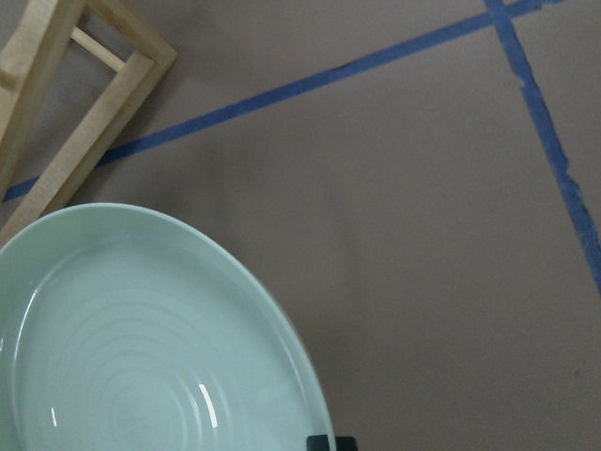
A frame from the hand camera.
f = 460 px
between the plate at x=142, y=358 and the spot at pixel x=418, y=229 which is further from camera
The spot at pixel x=418, y=229.
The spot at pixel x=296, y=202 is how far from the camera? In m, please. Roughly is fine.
Around 0.28 meters.
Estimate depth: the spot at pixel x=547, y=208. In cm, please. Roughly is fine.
Around 25 centimeters.
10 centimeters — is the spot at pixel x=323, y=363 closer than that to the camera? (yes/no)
No.
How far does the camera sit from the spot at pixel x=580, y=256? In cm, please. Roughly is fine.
Around 24 centimeters.
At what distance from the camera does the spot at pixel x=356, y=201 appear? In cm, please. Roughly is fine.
Around 28 centimeters.
